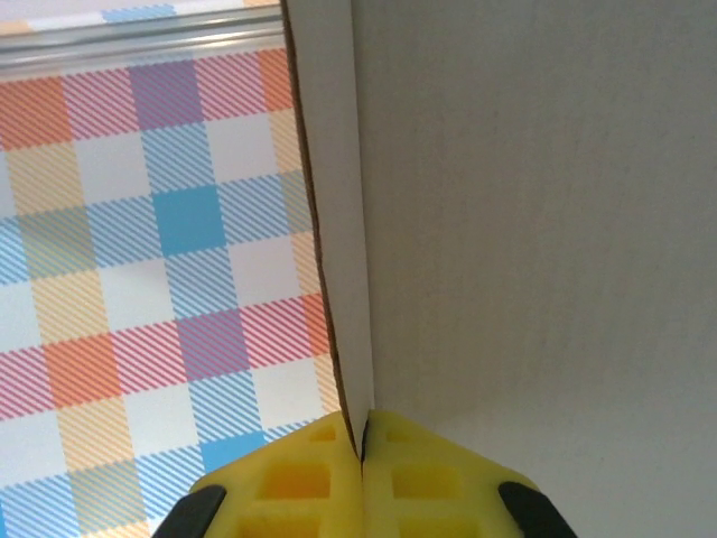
Taking the spot at (427, 471) as the reference, how far behind it is the spot at (137, 365) in depth (m)?

0.52 m

Camera-to-spot at (62, 387) range (m)?

0.59 m

At what distance from the camera does the spot at (139, 377) appear (m)?

0.60 m

Can you measure the spot at (148, 202) to the spot at (139, 377) (m)?

0.24 m

What's the distance from my viewpoint to the spot at (207, 161) (m)?

0.61 m

Estimate the distance from the camera to the spot at (148, 202). I need it in m.

0.60 m

Estimate the camera's range to the spot at (152, 334). I need it in m.

0.60 m

